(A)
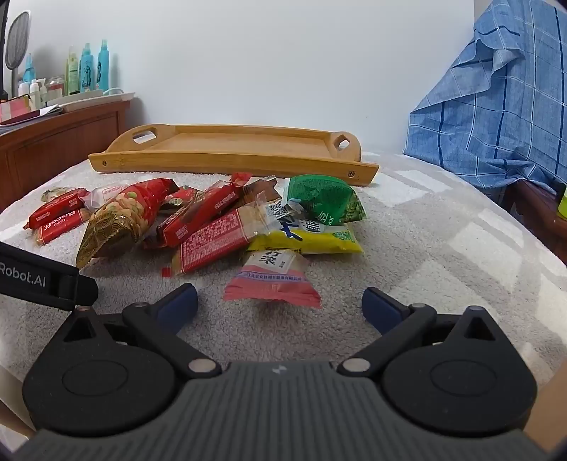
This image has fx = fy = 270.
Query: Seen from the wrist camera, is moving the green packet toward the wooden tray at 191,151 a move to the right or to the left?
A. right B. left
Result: B
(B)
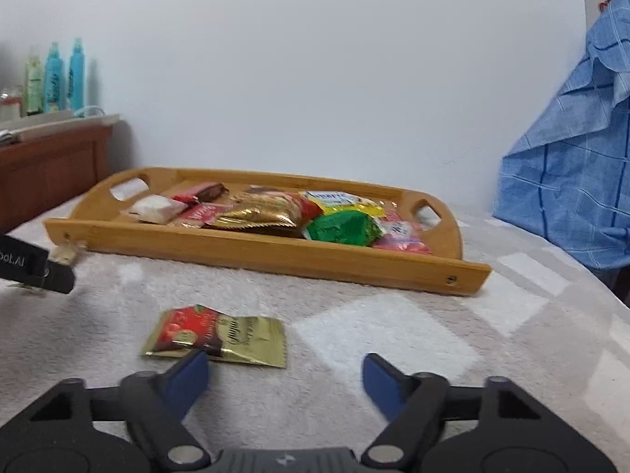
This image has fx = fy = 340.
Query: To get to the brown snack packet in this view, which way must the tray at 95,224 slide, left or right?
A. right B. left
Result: A
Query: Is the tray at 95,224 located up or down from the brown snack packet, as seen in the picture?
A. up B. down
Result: A
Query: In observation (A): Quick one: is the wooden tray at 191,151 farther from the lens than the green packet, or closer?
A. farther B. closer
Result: A
